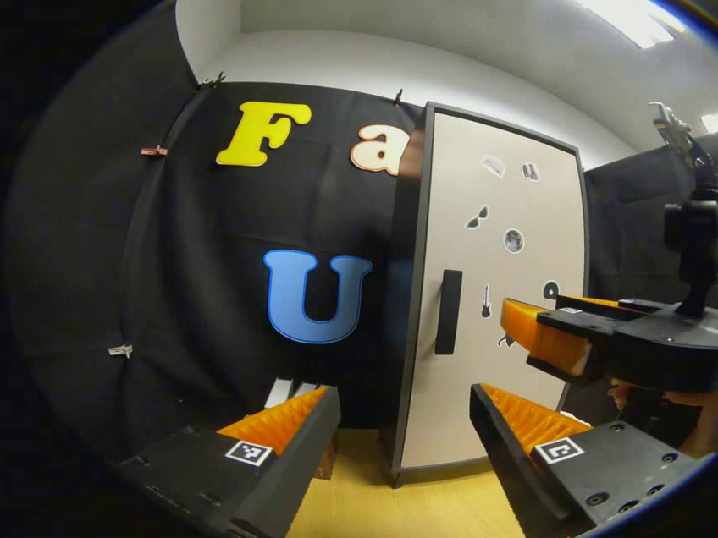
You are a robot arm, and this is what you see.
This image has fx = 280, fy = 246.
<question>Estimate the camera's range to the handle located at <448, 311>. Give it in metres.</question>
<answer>Roughly 0.374 meters.</answer>
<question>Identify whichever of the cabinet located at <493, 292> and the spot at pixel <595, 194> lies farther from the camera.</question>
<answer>The spot at pixel <595, 194>.</answer>
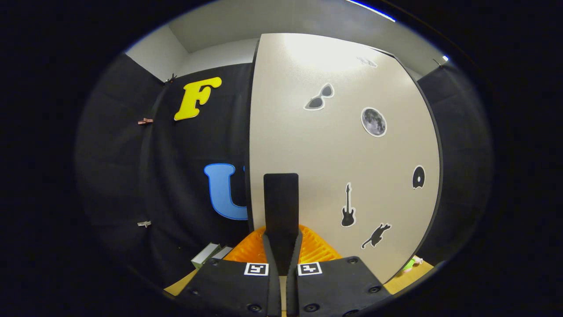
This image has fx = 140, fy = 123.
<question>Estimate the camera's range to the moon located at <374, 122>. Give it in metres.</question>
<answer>Roughly 0.151 meters.</answer>
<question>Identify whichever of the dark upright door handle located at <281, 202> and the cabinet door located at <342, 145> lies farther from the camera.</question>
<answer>The cabinet door.</answer>
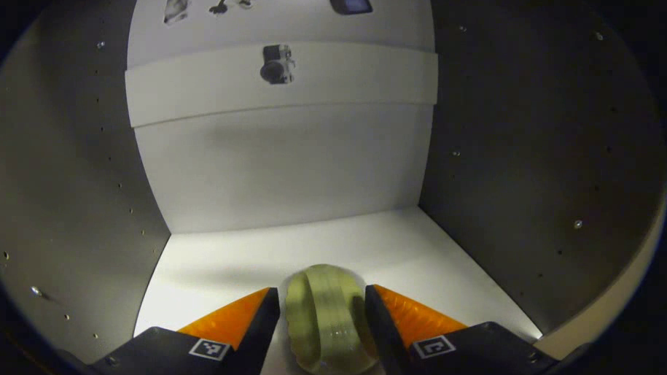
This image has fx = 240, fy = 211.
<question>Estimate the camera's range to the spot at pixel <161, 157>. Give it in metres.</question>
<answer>Roughly 0.203 meters.</answer>
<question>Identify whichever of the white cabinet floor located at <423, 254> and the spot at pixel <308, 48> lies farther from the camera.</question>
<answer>The white cabinet floor located at <423, 254>.</answer>
